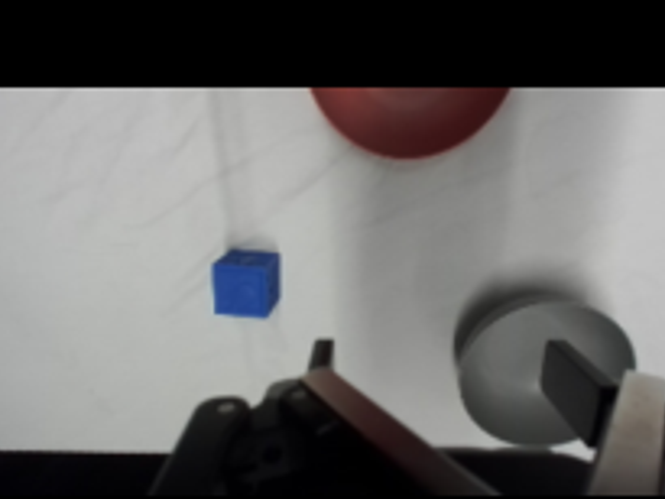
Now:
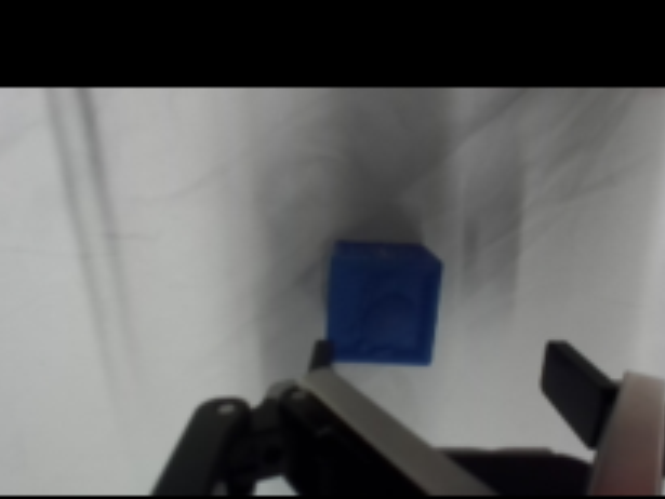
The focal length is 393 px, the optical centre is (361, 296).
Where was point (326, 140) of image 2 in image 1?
[220, 197]
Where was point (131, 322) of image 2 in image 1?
[127, 290]
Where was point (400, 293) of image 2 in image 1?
[248, 281]
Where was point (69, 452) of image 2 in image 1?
[100, 358]
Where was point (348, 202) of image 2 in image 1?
[235, 229]
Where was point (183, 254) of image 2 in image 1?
[151, 255]
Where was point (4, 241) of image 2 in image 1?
[61, 246]
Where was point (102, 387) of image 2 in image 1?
[114, 324]
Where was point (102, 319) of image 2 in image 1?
[112, 288]
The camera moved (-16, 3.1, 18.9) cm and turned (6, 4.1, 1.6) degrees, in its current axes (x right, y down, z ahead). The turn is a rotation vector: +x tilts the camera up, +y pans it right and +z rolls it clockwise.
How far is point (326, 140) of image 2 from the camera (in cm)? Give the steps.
Same point in image 1: (220, 197)
Lens distortion: small
Without the rotation = (220, 197) rotated by (-6, -4.1, -1.6) degrees = (188, 242)
Shift in x = 188 - 326 = -138 px
Pixels from centre = 188 - 361 = -173 px
Depth = (focal length * move right - pixels from centre * move ahead) / shift = (393 * (-16) - (-173) * 18.9) / (-138) = (-6288 - (-3269.7)) / (-138) = -3018.3 / (-138) = 21.9 cm
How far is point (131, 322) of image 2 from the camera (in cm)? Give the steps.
Same point in image 1: (127, 290)
Lens distortion: small
Without the rotation = (127, 290) rotated by (-6, -4.1, -1.6) degrees = (86, 339)
Shift in x = 86 - 131 = -45 px
Pixels from centre = 86 - 361 = -275 px
Depth = (focal length * move right - pixels from centre * move ahead) / shift = (393 * (-16) - (-275) * 18.9) / (-45) = (-6288 - (-5197.5)) / (-45) = -1090.5 / (-45) = 24.2 cm
